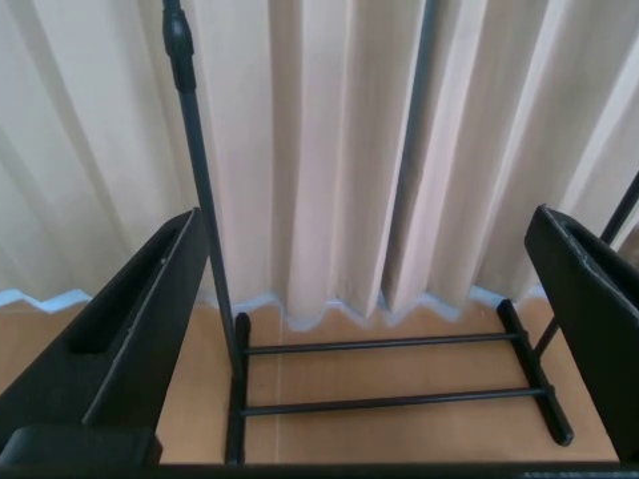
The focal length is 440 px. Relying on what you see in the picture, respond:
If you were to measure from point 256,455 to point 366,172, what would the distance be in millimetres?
680

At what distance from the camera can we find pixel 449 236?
1.105 meters

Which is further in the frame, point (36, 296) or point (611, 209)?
point (36, 296)

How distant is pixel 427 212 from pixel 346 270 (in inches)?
11.41

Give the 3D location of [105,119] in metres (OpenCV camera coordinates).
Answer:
(-0.416, -0.236, 0.869)

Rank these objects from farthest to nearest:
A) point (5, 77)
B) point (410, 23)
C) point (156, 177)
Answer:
point (156, 177)
point (5, 77)
point (410, 23)

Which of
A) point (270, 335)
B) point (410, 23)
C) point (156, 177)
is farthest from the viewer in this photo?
point (270, 335)

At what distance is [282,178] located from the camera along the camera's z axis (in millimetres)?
952

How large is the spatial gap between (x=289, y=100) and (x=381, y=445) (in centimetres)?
78.1

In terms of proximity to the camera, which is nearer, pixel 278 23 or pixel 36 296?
pixel 278 23

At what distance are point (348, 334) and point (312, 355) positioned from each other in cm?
12.2

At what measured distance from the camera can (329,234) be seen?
1.099m

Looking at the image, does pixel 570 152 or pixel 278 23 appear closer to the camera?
pixel 278 23

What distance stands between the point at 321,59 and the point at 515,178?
56.4cm

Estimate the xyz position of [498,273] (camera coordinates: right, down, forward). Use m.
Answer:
(0.515, 0.096, 1.235)

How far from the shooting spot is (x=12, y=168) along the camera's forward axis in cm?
96.7

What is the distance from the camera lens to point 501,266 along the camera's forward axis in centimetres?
121.5

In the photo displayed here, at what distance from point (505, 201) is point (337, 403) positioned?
25.80 inches

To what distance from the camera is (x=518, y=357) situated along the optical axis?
1160 millimetres

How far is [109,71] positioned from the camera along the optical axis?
2.680 feet

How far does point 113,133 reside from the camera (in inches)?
35.15

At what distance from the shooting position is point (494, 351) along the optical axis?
1174 mm

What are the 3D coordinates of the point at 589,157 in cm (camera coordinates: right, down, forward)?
(58.6, -17.9, 92.1)
